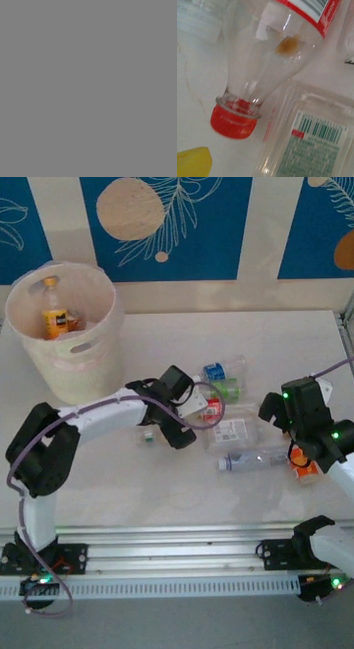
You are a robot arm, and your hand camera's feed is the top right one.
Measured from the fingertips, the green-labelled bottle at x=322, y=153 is 2.1 cm away.
